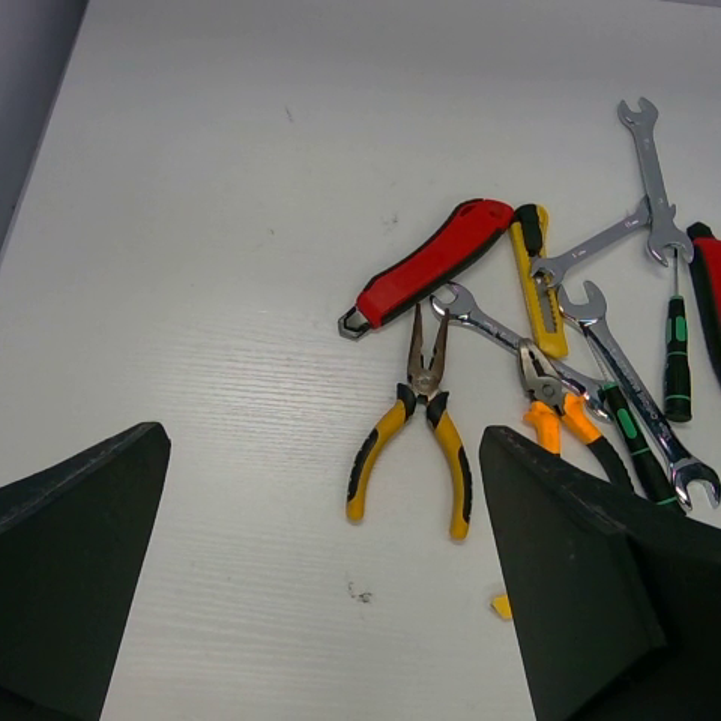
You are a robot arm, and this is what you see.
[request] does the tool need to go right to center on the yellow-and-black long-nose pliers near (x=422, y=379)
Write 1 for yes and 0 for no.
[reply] 1
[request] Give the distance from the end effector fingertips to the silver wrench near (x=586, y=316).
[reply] 33.7 centimeters
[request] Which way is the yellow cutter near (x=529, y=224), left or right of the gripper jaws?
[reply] right
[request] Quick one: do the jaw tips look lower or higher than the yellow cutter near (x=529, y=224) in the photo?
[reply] lower
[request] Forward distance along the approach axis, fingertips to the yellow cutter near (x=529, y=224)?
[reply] 28.7 centimeters
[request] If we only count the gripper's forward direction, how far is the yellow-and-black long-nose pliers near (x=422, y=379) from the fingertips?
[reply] 17.1 centimeters
